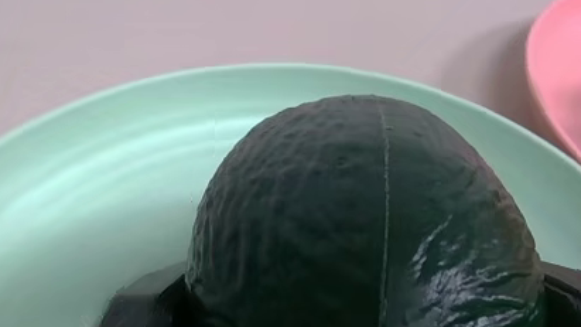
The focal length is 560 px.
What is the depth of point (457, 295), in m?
0.071
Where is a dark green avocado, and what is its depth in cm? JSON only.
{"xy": [366, 282], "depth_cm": 6.9}
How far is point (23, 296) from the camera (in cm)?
15.7
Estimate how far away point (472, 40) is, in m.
0.251
